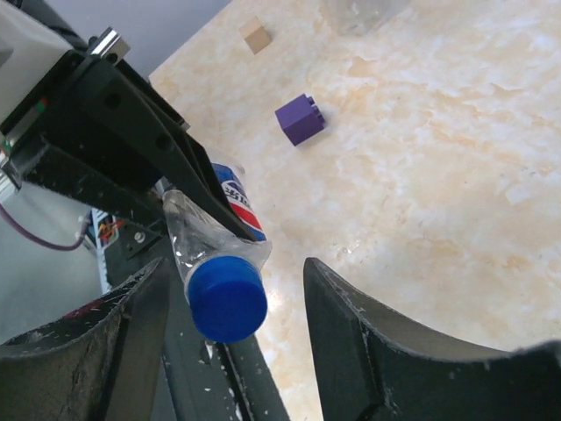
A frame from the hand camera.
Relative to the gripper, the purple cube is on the right.
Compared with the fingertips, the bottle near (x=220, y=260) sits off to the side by 0.6 cm to the left.
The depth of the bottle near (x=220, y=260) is 14.7 cm.
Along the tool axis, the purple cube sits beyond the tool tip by 25.3 cm.
